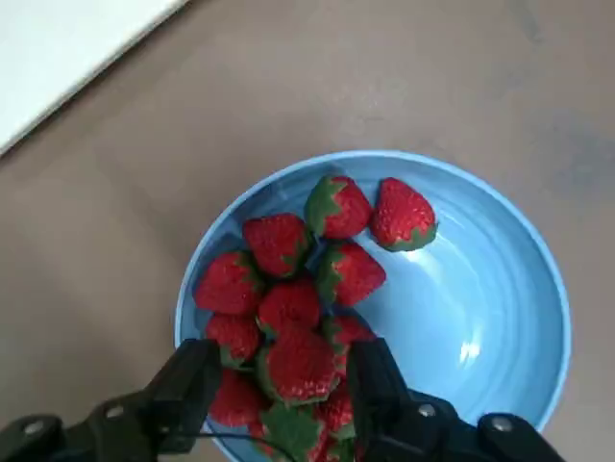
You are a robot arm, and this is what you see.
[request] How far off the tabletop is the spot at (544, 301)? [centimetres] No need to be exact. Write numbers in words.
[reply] Two centimetres
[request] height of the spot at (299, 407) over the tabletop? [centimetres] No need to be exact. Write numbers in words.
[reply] Four centimetres
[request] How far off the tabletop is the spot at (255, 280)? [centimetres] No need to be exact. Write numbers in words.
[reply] Three centimetres
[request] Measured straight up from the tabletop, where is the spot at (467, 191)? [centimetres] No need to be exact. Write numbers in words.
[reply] Two centimetres
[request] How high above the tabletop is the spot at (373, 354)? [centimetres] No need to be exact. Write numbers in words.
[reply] Nine centimetres
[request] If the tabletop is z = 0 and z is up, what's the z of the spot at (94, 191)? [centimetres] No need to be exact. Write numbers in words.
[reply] Zero centimetres
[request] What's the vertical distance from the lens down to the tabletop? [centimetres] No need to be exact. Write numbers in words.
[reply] Twenty centimetres
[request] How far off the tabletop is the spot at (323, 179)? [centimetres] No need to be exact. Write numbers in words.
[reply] Two centimetres
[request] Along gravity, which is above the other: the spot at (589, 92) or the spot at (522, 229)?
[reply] The spot at (522, 229)
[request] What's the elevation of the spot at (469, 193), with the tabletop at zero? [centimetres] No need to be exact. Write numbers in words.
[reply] Two centimetres
